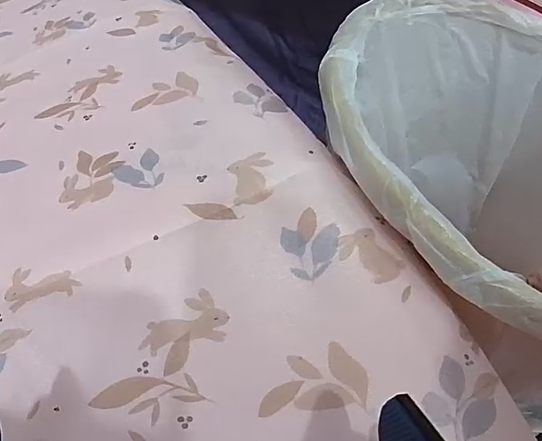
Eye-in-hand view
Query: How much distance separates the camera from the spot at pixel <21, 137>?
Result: 21.1 cm
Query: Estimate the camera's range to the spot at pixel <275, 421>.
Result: 13.2 cm
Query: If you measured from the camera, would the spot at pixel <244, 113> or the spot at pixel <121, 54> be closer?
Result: the spot at pixel <244, 113>
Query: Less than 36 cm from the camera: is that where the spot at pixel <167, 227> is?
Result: yep
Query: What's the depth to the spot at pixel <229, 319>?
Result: 15.3 cm
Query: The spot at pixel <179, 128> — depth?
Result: 21.0 cm
